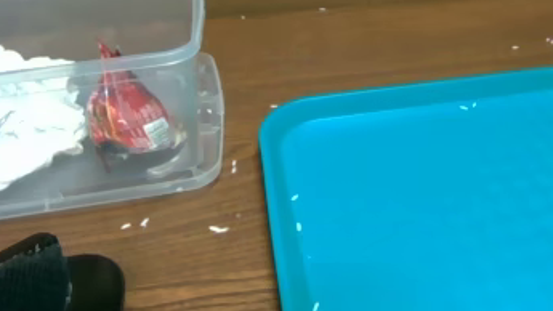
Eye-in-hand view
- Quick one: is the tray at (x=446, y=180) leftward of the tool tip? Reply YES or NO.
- NO
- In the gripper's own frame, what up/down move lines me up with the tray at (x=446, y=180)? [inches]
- 5.8in down
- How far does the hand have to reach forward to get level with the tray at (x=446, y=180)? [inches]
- 8.7in
